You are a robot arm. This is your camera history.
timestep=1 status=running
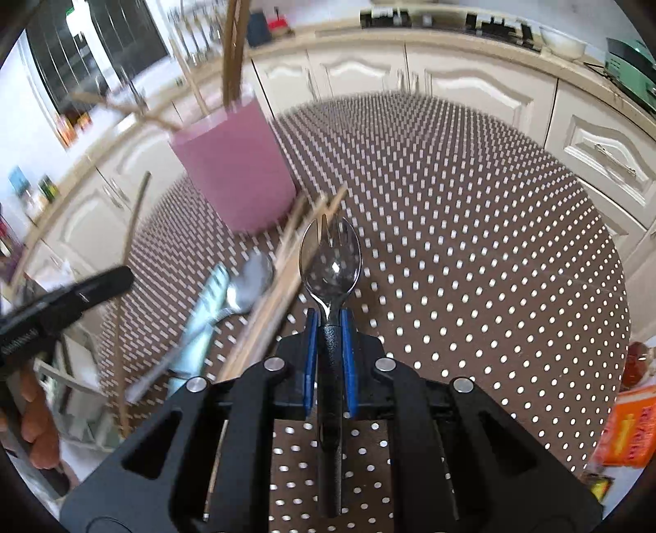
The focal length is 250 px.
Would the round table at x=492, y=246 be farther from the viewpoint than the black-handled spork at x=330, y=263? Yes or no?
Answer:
Yes.
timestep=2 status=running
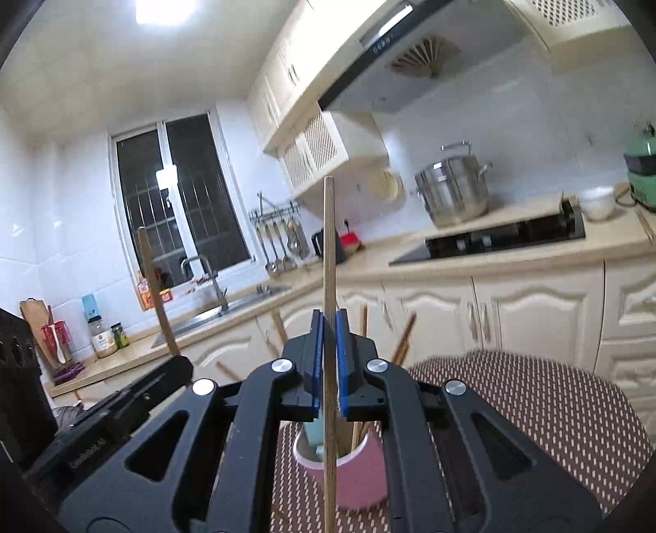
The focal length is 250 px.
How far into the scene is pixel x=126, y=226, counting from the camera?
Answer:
Its depth is about 132.7 centimeters.
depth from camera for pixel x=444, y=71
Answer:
89.0 centimeters from the camera.
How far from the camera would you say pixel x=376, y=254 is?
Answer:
Looks like 137.3 centimeters.
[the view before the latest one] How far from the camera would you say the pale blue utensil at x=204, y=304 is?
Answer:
Close to 19.5 centimeters.
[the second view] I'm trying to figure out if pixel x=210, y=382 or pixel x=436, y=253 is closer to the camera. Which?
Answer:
Pixel x=210, y=382 is nearer the lens.
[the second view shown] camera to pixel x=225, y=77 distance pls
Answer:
143.6 centimeters from the camera.
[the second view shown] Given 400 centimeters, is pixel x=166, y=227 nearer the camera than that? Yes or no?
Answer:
Yes.
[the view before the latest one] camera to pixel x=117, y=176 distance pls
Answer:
Somewhere near 74.3 centimeters.
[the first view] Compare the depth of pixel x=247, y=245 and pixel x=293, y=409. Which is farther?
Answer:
Probably pixel x=247, y=245.
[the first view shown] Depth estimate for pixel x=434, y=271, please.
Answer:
It's about 17.2 centimeters away.
